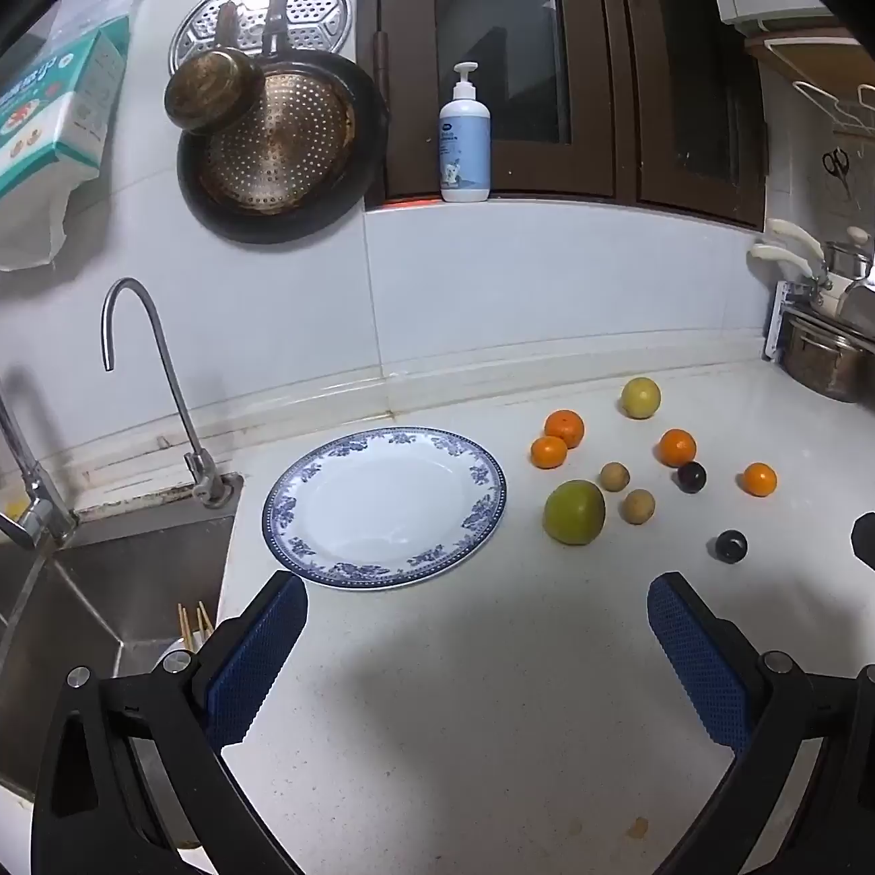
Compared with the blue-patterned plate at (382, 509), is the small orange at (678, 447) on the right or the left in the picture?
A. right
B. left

A. right

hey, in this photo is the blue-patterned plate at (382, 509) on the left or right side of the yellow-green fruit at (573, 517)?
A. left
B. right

A. left

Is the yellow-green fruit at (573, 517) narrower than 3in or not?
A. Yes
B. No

A. Yes

